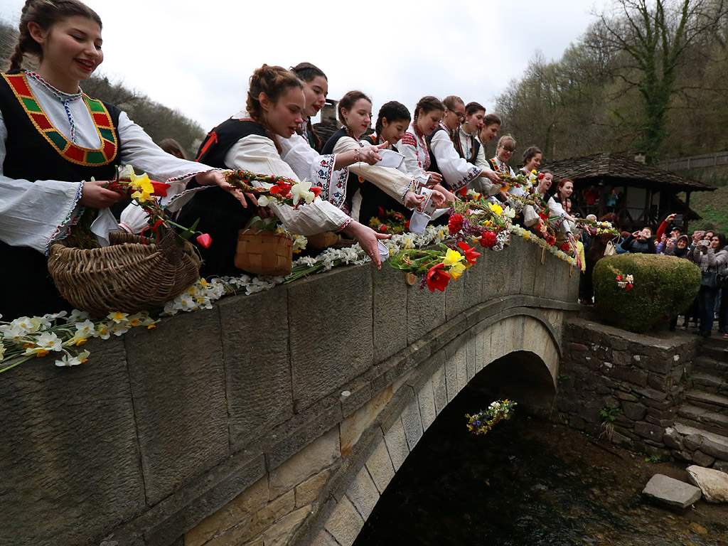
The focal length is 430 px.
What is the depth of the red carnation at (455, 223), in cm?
309.4
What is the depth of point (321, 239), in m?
2.582
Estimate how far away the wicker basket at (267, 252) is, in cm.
183.5
